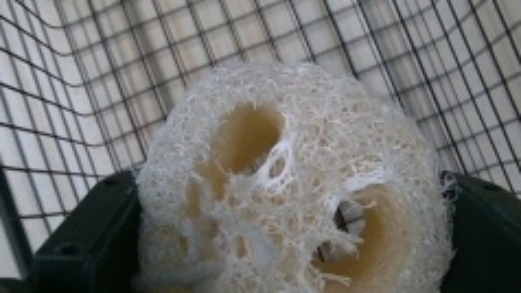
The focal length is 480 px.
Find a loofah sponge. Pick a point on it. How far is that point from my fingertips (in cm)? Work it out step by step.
Where the fingertips would meet: pixel (284, 193), depth ≈ 11.2 cm
Loofah sponge: pixel (294, 254), depth ≈ 7.2 cm
Ahead = object depth - fingertip depth = 7.2 - 11.2 = -4.0 cm
Right of the fingertips ≈ -0.2 cm
Down from the fingertips ≈ 0.7 cm
Total distance = √(ahead² + right² + down²) = √((-4.0)² + (-0.2)² + 0.7²) = 4.1 cm
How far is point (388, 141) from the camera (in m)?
0.076
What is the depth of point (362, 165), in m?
0.075
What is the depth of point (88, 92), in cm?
19.7
